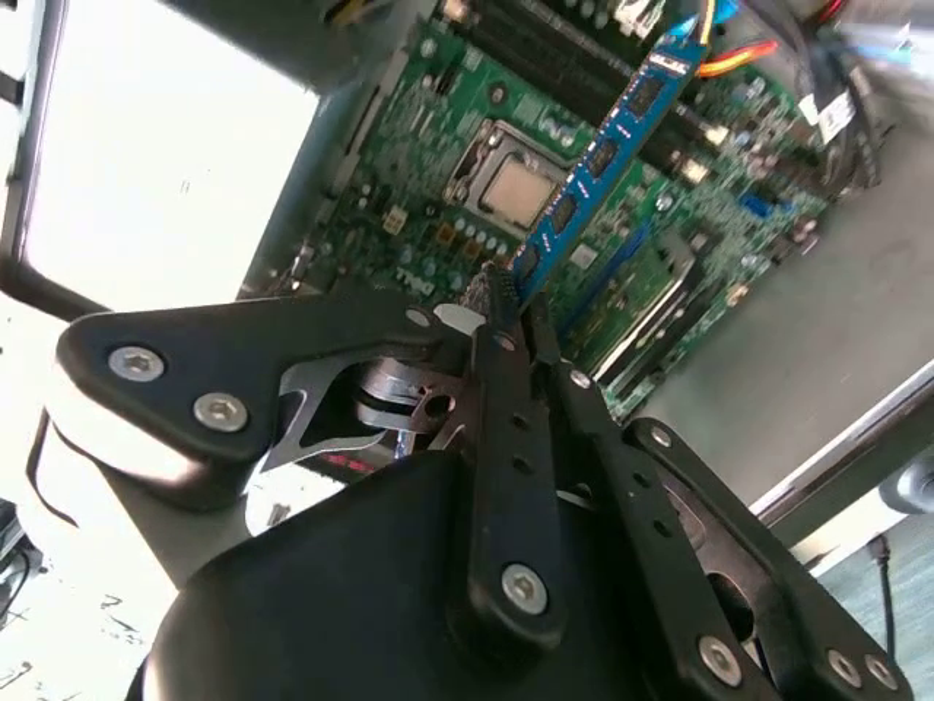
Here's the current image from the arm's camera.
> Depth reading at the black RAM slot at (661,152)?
Looks like 31.3 centimeters.
